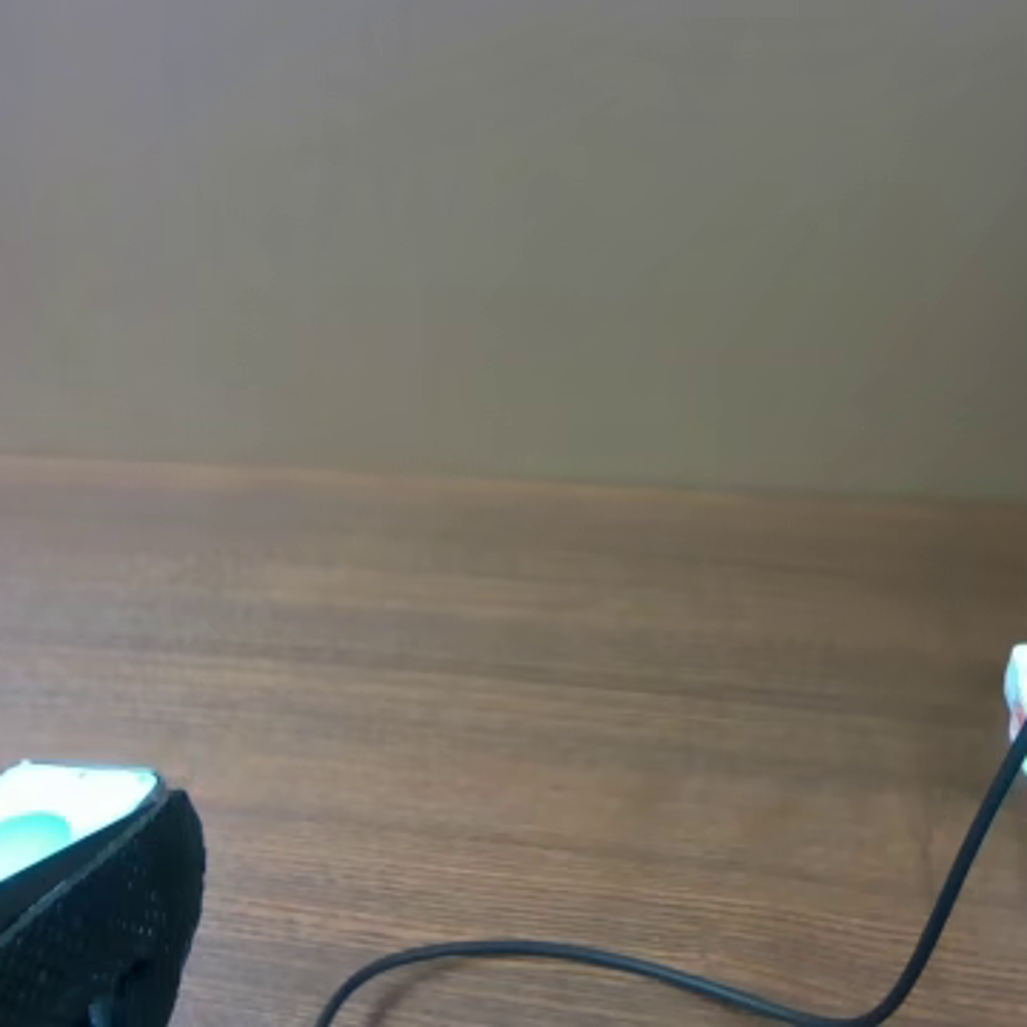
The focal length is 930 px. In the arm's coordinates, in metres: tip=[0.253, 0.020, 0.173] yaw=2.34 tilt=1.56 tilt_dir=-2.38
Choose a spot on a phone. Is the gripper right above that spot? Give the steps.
Phone: at (52, 803)
Going straight down, the gripper lands: below the picture
Offset right in the picture ≈ -0.227 m
Offset up in the picture ≈ 0.198 m
Picture right, in the arm's axes = (cos(yaw), sin(yaw)) = (cos(2.34), sin(2.34)) = (-0.696, 0.718)
Picture up, in the arm's axes = (-sin(yaw), cos(yaw)) = (-0.718, -0.696)
Move = offset right * picture right + offset up * picture up = -0.227 * (-0.696, 0.718) + 0.198 * (-0.718, -0.696) = (0.016, -0.301) m
New position = tip + move = (0.253, 0.020) + (0.016, -0.301) = (0.269, -0.281) m
Distance to move = sqrt(0.016^2 + (-0.301)^2) = 0.301 m
Lined up (within 0.02 m)? 0.301 >= 0.02, so no
